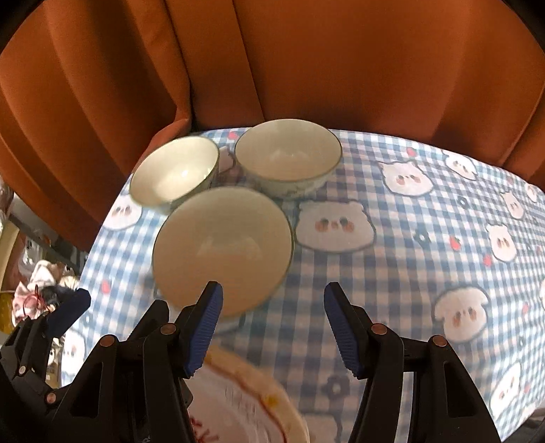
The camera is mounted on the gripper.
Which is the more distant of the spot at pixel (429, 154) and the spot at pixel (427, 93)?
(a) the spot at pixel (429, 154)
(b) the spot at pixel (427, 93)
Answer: a
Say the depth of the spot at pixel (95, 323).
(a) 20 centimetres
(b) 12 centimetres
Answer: a
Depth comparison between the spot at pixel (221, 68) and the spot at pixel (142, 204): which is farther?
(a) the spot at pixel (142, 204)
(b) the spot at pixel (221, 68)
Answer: b
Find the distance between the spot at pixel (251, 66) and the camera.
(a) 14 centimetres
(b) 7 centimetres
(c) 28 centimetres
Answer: c
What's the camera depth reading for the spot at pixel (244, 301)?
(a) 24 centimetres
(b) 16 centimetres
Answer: b
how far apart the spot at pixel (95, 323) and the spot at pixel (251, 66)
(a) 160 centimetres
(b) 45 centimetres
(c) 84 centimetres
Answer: b
